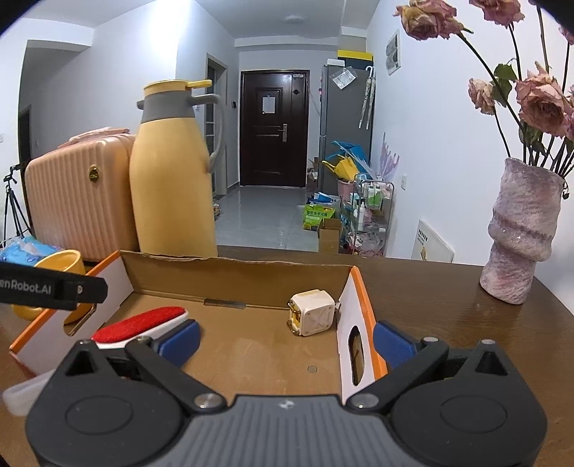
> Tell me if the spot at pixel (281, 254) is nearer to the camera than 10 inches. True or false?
False
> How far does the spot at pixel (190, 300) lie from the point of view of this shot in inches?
13.7 inches
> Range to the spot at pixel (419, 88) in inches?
46.3 inches
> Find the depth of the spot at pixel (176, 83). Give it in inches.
12.1 inches
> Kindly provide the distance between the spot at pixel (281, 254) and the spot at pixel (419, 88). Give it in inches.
56.3 inches
